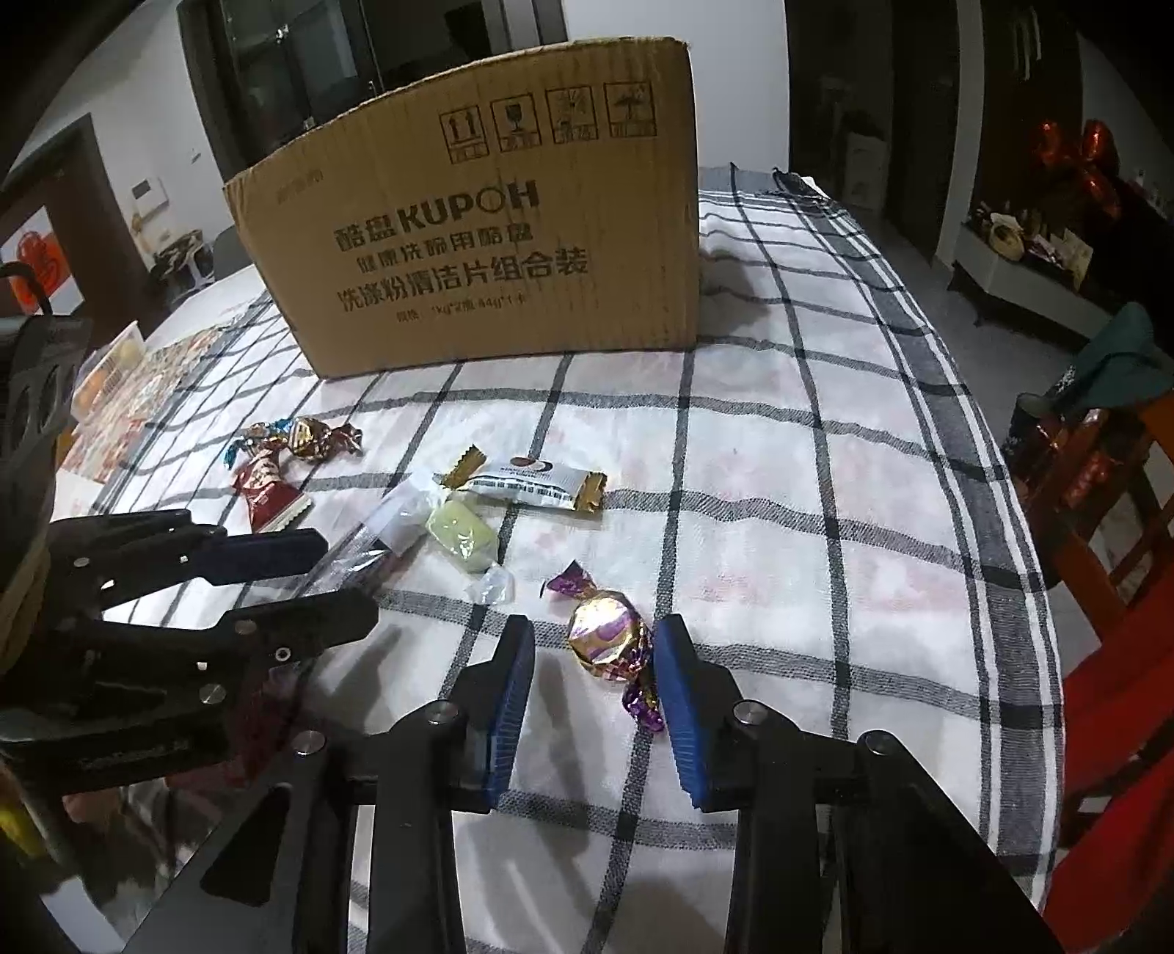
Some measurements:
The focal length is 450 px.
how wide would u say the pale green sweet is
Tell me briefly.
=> Roughly 1.6 cm.
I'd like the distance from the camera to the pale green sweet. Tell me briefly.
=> Roughly 15.0 cm from the viewpoint.
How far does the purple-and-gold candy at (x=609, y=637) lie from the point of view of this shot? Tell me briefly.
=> Roughly 11.9 cm.
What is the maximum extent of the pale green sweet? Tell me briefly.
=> 2.8 cm, roughly.
